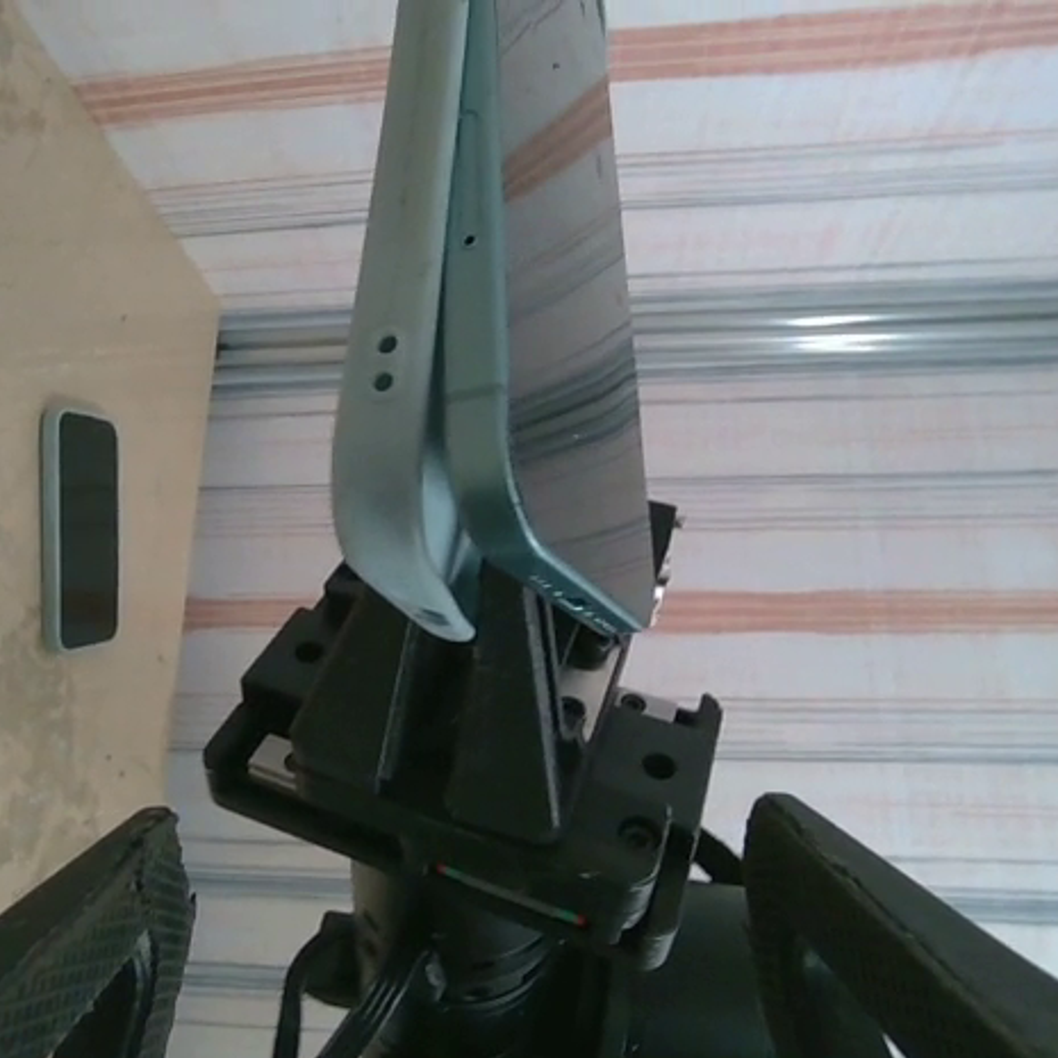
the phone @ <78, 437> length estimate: 15 cm
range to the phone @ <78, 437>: 55 cm
